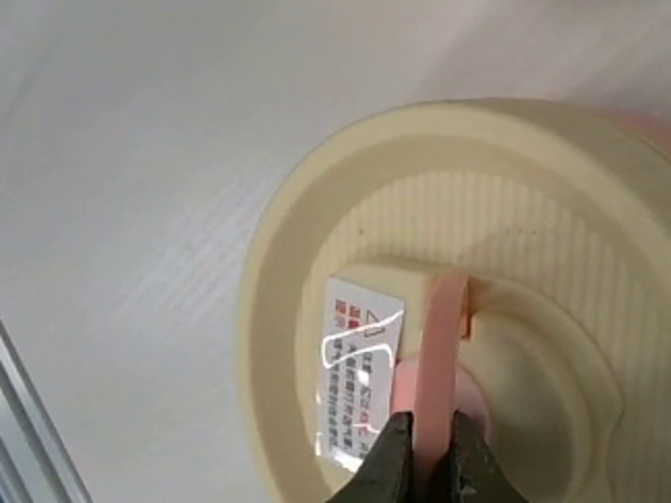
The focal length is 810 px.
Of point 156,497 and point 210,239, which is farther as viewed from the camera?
point 156,497

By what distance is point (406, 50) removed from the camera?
0.716 feet

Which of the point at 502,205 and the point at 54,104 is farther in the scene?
the point at 54,104

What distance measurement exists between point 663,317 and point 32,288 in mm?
297

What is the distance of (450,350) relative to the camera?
0.130 meters

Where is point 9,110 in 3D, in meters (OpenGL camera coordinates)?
(-0.127, 0.055, -0.347)

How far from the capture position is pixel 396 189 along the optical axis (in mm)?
149

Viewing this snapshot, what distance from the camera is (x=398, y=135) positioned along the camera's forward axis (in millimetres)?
142

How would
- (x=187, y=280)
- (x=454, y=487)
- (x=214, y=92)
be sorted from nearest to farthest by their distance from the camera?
(x=454, y=487), (x=214, y=92), (x=187, y=280)

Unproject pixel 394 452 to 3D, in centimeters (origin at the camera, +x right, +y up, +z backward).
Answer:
(0.9, -3.0, -11.8)

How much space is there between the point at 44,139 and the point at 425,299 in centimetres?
23.6

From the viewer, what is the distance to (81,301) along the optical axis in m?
0.336

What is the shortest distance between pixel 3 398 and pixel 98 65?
0.170 m

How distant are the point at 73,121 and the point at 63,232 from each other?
45 millimetres

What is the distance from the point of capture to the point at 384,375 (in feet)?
0.483

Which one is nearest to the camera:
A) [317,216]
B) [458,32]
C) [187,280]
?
[317,216]

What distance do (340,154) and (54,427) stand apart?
267 mm

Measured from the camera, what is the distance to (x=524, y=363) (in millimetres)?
134

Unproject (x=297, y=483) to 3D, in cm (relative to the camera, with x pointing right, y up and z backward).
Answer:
(-0.8, -4.7, -16.6)

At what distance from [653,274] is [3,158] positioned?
301 mm

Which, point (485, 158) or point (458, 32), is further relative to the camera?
point (458, 32)

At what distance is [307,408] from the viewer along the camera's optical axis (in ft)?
0.545

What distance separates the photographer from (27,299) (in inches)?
14.24
